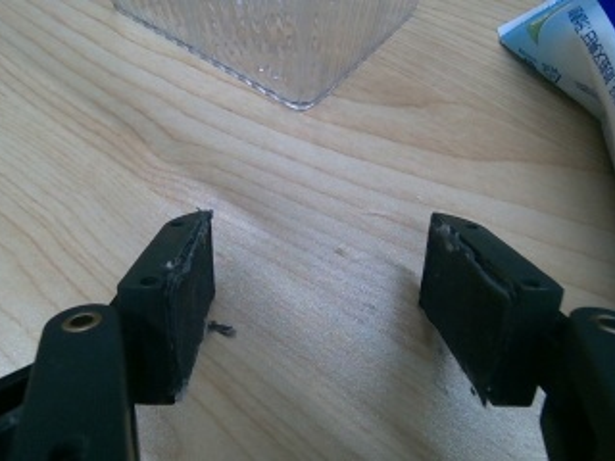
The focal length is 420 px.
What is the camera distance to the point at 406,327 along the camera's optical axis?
0.105m

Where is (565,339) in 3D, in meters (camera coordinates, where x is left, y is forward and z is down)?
(-0.041, 0.067, 0.017)

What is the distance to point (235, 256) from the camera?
0.112 meters

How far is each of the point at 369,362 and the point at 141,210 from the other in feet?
0.244

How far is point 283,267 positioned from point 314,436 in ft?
0.135

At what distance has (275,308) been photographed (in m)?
0.105

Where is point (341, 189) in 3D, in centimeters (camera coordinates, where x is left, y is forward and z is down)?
(-1.0, 12.4, -1.2)

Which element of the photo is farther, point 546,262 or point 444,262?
point 546,262

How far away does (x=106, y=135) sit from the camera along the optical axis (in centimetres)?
12.9

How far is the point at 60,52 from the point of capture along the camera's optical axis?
148 mm

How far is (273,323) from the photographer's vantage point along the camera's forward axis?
4.06 inches

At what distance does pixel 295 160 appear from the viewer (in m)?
0.128

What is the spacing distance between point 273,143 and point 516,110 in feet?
0.272

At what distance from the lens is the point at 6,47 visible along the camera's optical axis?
0.148 meters

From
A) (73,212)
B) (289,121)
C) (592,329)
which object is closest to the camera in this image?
(592,329)

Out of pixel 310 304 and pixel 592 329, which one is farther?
pixel 310 304

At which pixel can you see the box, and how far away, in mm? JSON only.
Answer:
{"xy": [283, 45], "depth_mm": 119}

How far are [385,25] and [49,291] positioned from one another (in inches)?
5.33
